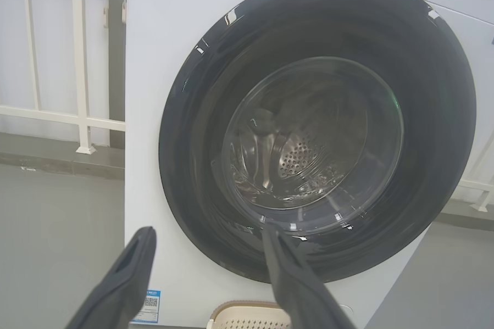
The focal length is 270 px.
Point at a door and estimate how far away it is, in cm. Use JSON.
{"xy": [437, 129], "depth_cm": 39.2}
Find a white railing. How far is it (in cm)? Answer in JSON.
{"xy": [34, 113], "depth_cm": 108.1}
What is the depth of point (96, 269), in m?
0.747
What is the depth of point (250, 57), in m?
0.354
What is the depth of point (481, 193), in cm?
129.2
